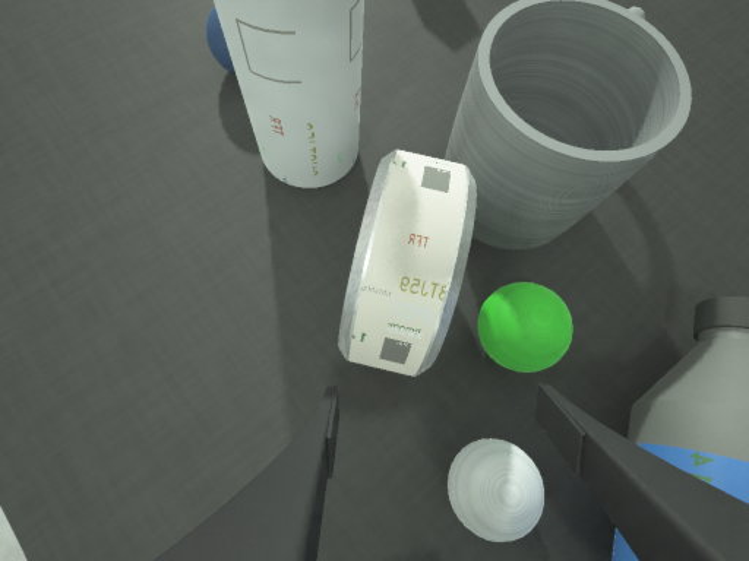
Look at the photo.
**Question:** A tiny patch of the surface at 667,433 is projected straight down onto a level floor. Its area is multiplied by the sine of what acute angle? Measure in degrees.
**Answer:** Approximately 18 degrees

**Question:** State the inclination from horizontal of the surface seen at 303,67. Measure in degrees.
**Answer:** Approximately 90 degrees

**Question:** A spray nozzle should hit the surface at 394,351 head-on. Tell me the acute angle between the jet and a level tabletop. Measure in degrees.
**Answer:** Approximately 23 degrees

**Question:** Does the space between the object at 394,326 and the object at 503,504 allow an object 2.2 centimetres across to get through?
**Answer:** Yes

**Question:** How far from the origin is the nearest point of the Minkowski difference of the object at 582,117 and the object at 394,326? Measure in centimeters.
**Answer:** Approximately 0.9 centimetres

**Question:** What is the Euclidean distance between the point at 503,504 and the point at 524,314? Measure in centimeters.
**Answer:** Approximately 7.1 centimetres

